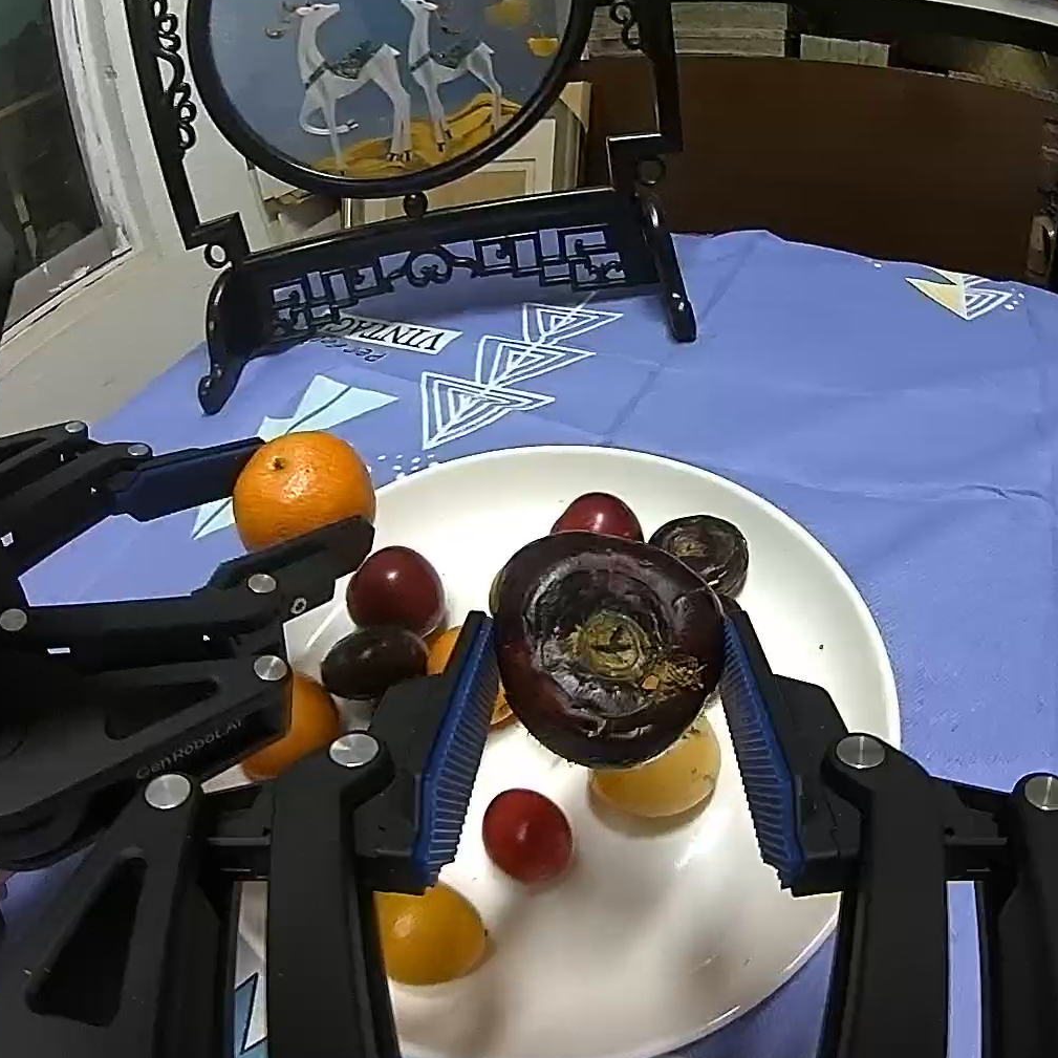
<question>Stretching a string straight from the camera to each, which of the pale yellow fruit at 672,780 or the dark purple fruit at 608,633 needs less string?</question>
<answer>the dark purple fruit</answer>
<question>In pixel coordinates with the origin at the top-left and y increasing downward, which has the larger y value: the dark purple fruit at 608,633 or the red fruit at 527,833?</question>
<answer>the red fruit</answer>
